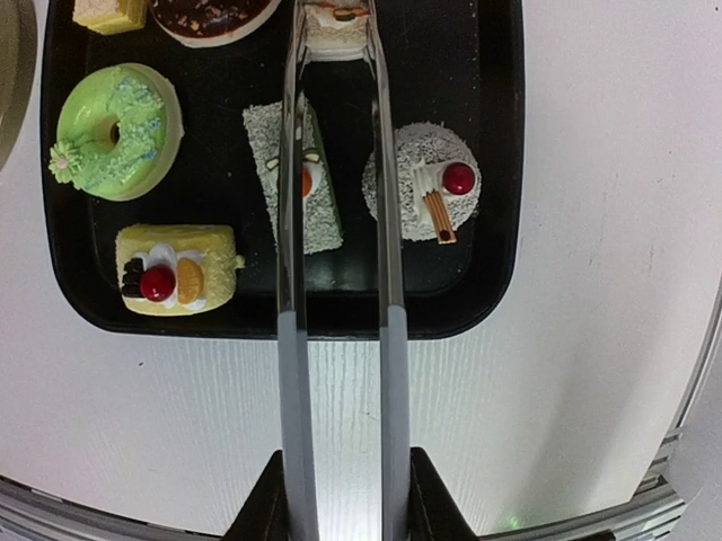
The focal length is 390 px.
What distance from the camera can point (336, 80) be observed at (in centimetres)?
17.2

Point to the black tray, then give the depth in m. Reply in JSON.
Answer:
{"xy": [496, 169], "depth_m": 0.169}

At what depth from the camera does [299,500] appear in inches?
2.78

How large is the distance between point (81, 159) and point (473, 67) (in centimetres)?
19.5

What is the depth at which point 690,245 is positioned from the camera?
0.199m

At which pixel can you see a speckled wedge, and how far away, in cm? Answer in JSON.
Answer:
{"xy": [325, 203], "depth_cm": 15.4}

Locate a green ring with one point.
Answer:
(135, 152)

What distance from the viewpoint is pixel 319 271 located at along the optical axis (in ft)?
0.650

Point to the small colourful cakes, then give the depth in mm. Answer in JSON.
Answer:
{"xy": [175, 268], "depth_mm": 144}

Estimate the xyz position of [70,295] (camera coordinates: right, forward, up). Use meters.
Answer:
(-0.157, 0.176, -0.014)

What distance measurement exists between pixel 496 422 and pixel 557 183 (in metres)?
0.154

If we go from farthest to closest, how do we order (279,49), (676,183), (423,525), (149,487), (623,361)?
(149,487)
(623,361)
(676,183)
(279,49)
(423,525)

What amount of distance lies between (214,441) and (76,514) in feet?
0.732

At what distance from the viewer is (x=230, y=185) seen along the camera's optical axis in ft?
0.605

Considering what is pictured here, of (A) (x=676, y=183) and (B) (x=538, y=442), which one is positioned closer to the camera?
(A) (x=676, y=183)

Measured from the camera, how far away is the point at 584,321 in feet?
0.694

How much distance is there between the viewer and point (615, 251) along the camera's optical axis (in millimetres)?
199

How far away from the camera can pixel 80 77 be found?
0.159 meters

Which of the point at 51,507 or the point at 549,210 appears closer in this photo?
the point at 549,210

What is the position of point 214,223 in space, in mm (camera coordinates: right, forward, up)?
(-71, 189, 24)

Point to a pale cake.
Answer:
(335, 28)

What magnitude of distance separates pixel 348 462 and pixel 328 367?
0.076m
